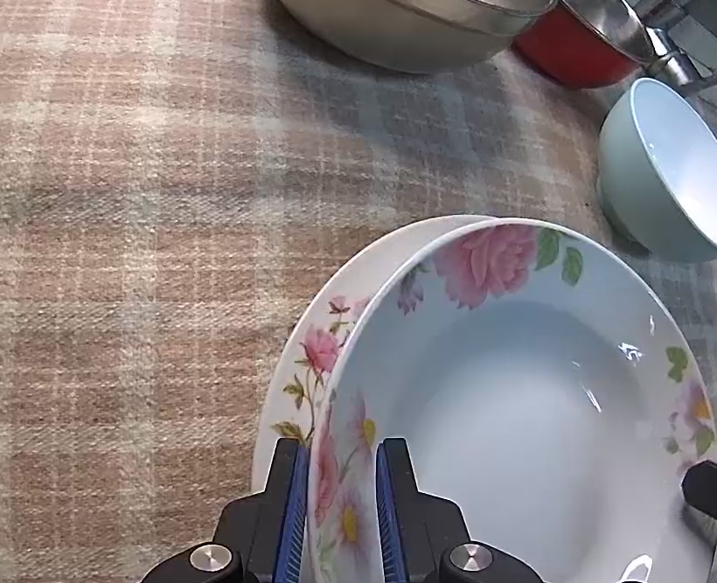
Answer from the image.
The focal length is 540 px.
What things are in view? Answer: Two floral dishes, pale bowl, red vessel, cream vessel, plaid cloth, gripper jaws
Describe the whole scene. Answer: A black two-jawed gripper is positioned at the rim of a white floral dish that overlaps another floral dish. They rest on a brown and cream plaid cloth. A pale bowl, a red pan-like vessel and other cookware sit along the top and right.
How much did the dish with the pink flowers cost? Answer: Can't tell from the photo.
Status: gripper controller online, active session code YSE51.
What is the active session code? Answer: The active session code is YSE51.
I'm trying to figure out if the floral plate located at x=518, y=426 or the cloth located at x=6, y=225 is closer to the camera. Which? Answer: the cloth
